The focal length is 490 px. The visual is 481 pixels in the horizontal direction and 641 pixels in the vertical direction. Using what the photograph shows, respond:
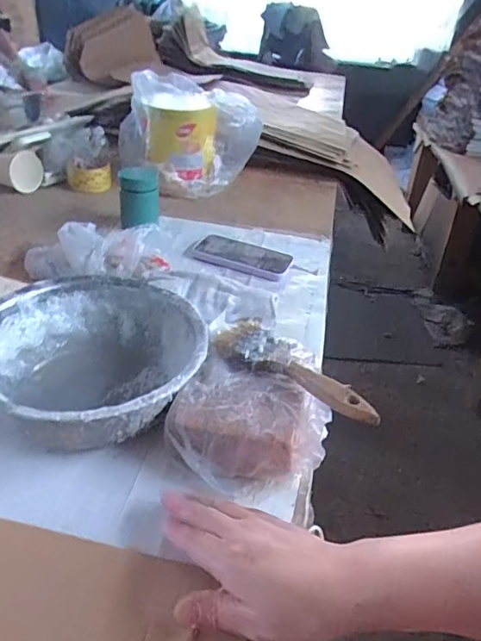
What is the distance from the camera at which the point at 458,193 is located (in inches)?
81.36

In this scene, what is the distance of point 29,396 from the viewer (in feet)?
1.64

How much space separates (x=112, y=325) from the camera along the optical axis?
0.57 metres

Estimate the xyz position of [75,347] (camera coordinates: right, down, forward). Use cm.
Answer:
(-18.5, 3.0, 55.5)

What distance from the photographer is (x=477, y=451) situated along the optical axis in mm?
1376

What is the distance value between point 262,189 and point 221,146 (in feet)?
0.47

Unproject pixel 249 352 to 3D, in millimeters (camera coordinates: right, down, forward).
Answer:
(8, 30, 459)

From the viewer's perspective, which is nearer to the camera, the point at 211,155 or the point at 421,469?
the point at 211,155

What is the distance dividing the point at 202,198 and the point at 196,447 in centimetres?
66.1

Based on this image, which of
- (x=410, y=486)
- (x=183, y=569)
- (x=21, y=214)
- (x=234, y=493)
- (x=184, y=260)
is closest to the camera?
(x=183, y=569)

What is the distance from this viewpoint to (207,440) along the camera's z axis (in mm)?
411

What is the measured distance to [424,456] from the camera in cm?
142.0

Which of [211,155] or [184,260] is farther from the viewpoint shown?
[211,155]

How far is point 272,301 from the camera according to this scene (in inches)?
25.76

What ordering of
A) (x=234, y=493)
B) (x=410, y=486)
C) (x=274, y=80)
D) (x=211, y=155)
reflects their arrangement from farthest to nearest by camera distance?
(x=274, y=80) > (x=410, y=486) > (x=211, y=155) > (x=234, y=493)

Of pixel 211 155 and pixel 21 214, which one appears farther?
pixel 211 155

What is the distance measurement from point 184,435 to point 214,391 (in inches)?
1.91

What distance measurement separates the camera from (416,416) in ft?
4.87

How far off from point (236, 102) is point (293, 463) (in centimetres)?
82.0

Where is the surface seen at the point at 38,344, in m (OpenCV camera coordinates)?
(-0.215, 0.025, 0.525)

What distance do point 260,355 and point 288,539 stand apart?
174mm

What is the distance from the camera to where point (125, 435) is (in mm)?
427

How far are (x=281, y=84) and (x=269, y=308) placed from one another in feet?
6.18
